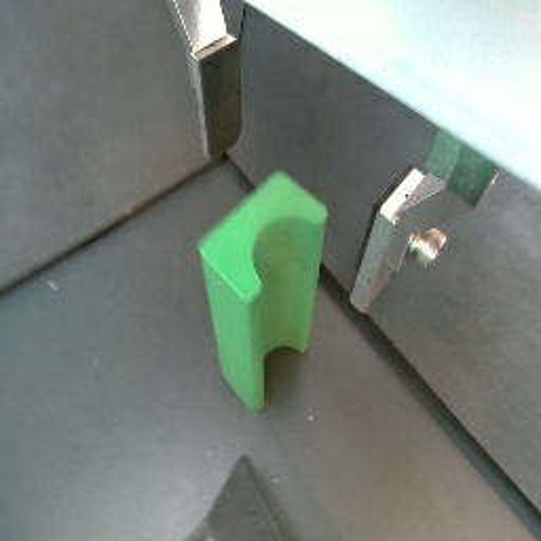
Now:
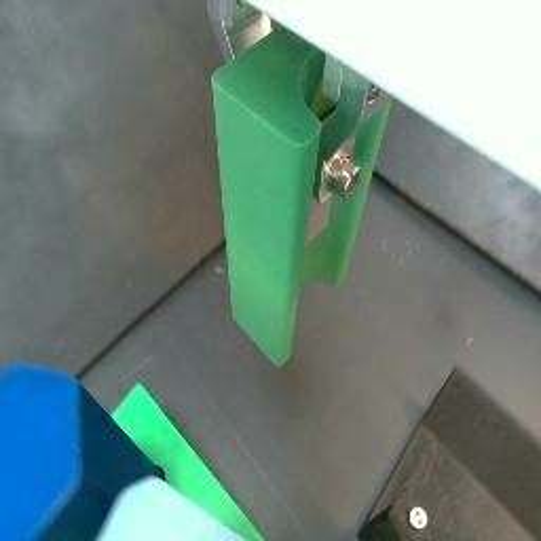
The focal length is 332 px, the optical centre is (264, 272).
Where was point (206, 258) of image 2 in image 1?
[39, 269]
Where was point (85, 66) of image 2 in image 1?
out of view
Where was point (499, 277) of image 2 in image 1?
[374, 341]
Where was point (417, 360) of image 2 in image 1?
[237, 432]
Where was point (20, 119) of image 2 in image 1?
out of view
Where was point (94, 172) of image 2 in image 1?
out of view
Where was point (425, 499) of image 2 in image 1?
out of view
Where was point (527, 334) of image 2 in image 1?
[386, 421]
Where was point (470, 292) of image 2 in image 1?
[331, 355]
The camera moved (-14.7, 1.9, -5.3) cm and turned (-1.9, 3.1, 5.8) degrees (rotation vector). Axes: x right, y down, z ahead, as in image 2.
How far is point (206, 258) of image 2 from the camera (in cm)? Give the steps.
Same point in image 1: (39, 269)
Lens distortion: small
Without the rotation = (39, 269) rotated by (1.9, -3.1, -5.8) degrees = (12, 282)
Parallax in x = 12 - 206 = -194 px
Pixels from centre = 12 - 264 = -252 px
Depth = (focal length * move right - pixels from centre * move ahead) / parallax = (332 * (-14.7) - (-252) * (-5.3)) / (-194) = (-4880.4 - 1335.6) / (-194) = -6216 / (-194) = 32.0 cm
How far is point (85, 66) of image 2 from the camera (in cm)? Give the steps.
Same point in image 1: out of view, so can't triangulate
Estimated depth: about 26.0 cm
